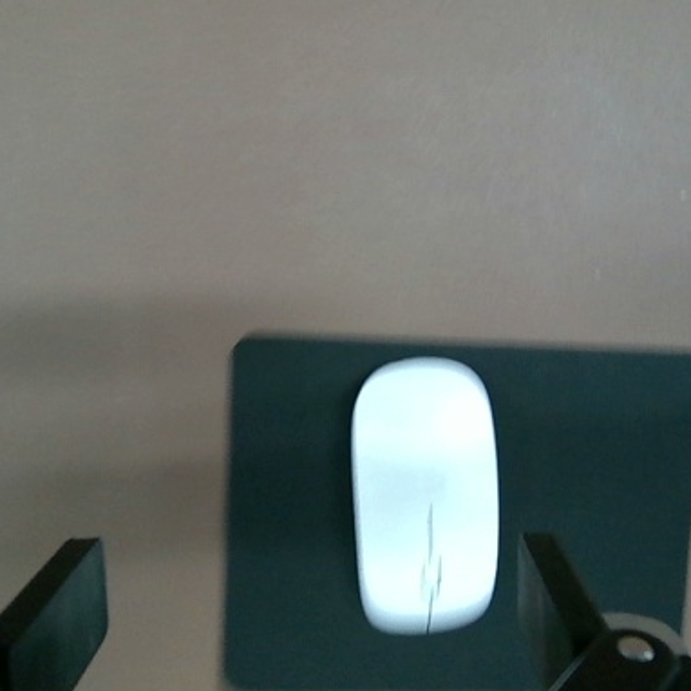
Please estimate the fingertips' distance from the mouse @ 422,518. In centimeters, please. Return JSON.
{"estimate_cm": 13.3}
